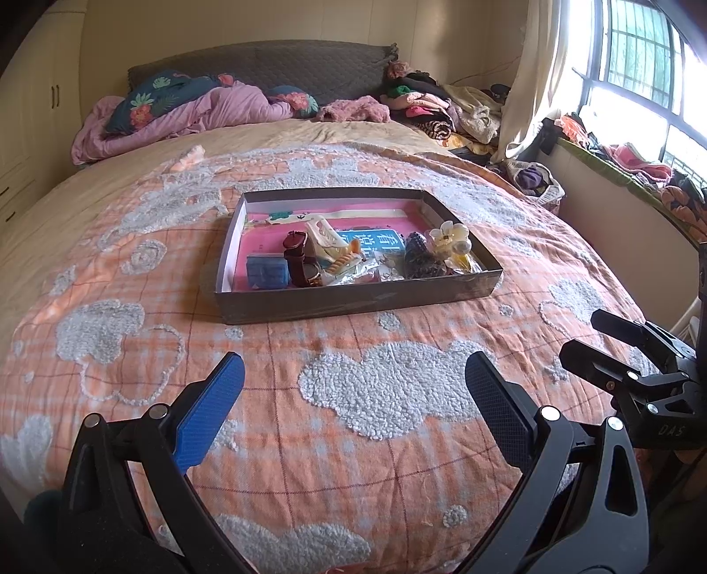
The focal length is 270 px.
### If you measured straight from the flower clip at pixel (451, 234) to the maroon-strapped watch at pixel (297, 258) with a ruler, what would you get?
Around 0.170 m.

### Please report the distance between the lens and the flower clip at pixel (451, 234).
Around 0.285 m.

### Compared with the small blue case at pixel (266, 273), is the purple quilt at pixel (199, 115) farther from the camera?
Yes.

